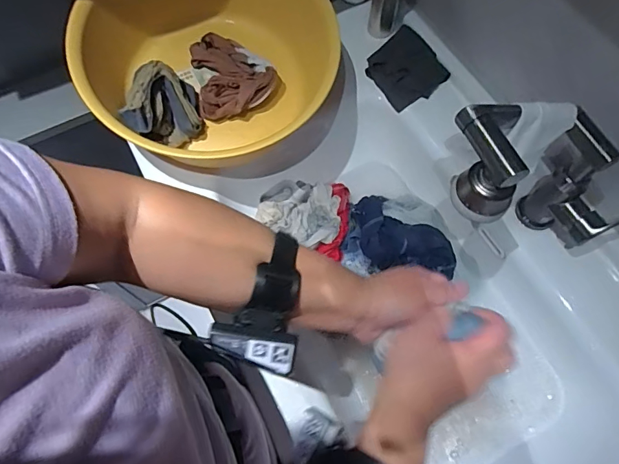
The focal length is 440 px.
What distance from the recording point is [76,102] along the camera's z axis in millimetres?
661

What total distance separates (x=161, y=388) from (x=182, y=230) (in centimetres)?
10.7

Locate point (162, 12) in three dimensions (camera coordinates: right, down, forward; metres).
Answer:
(-0.220, -0.327, 0.650)

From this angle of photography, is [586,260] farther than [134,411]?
Yes

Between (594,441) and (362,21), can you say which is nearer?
(594,441)

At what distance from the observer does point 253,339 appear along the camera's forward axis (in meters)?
0.338

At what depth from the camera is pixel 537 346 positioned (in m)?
0.598

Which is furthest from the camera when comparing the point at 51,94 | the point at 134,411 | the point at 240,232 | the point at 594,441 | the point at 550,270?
the point at 51,94

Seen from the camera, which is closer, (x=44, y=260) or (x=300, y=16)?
(x=44, y=260)

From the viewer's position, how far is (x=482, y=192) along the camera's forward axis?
39.4cm

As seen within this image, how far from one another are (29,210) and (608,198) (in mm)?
628

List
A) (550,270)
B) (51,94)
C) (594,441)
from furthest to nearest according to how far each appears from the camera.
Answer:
1. (51,94)
2. (550,270)
3. (594,441)

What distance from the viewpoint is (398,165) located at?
0.727 m

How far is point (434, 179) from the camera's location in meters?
0.715

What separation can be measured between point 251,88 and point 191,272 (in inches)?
14.80

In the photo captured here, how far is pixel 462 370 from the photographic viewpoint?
325 mm

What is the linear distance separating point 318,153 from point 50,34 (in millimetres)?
447

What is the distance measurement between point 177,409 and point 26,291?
109 millimetres

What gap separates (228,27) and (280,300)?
535 mm

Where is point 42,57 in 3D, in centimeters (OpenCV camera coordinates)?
(-42.5, -27.7, 69.4)

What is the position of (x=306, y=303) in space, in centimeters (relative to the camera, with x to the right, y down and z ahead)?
(-0.2, 5.8, 35.4)

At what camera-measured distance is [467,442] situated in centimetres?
55.8

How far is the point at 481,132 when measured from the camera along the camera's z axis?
37.5 centimetres
